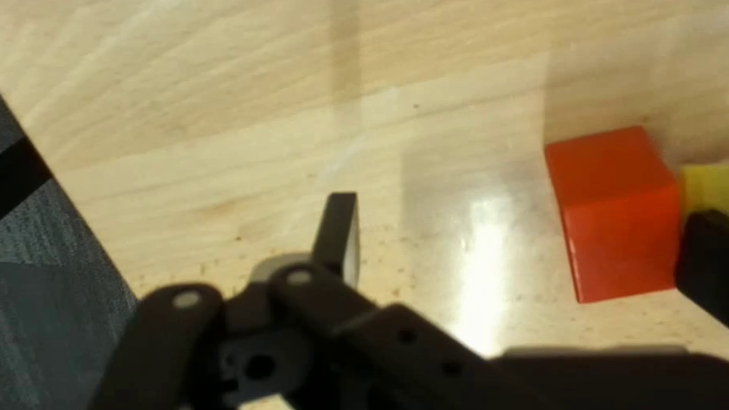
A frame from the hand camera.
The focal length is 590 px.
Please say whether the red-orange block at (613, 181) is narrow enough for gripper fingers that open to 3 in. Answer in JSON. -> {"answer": true}
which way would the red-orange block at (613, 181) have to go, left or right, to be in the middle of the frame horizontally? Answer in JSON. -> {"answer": "left"}
